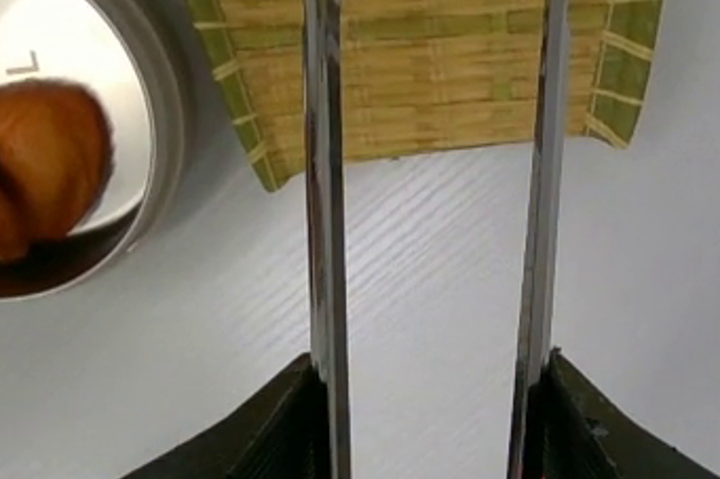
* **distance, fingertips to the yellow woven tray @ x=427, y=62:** 15.3 cm
